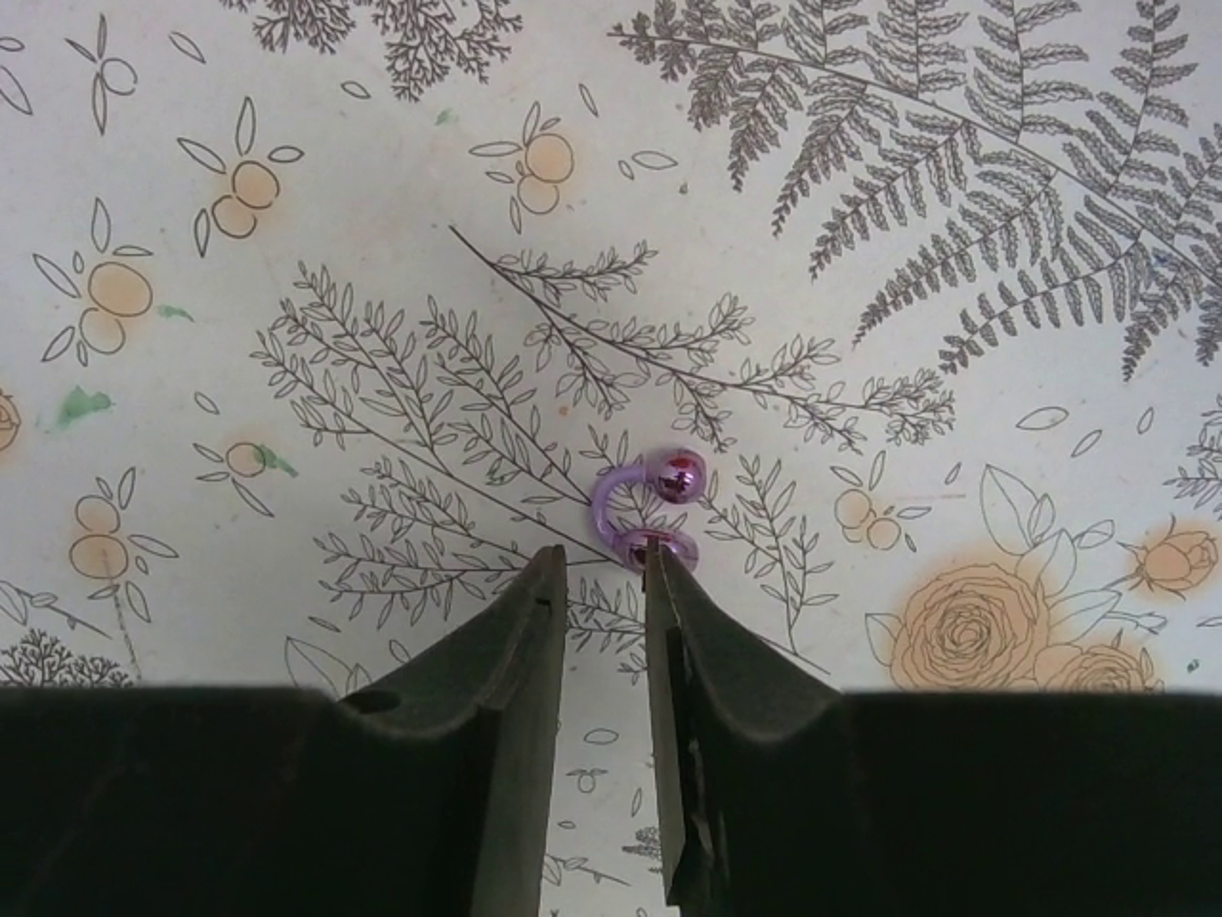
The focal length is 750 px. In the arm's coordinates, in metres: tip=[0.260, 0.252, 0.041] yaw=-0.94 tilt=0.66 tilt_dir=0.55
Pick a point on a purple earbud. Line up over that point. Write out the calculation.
Purple earbud: pixel (676, 476)
Spot straight below the gripper: (599, 523)
Gap right in the picture ≈ 0.018 m
Gap up in the picture ≈ 0.011 m
Picture right, in the arm's axes = (cos(yaw), sin(yaw)) = (cos(-0.94), sin(-0.94)) = (0.590, -0.808)
Picture up, in the arm's axes = (-sin(yaw), cos(yaw)) = (0.808, 0.590)
Move = gap right × picture right + gap up × picture up = 0.018 × (0.590, -0.808) + 0.011 × (0.808, 0.590) = (0.020, -0.008) m
New position = tip + move = (0.260, 0.252) + (0.020, -0.008) = (0.280, 0.244) m
Distance to move = √(0.020² + (-0.008)²) = 0.022 m
Already lined up (within 0.02 m)? 0.022 ≥ 0.02, so no
